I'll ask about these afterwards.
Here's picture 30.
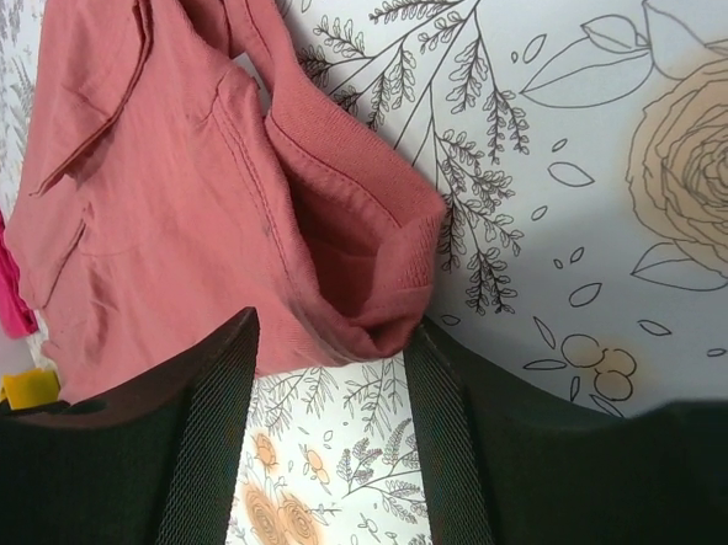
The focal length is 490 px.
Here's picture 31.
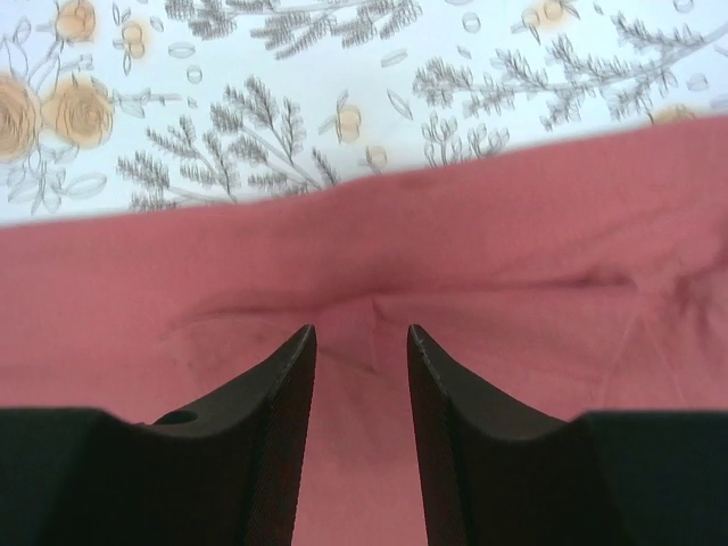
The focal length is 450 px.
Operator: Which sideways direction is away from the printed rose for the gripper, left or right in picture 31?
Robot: right
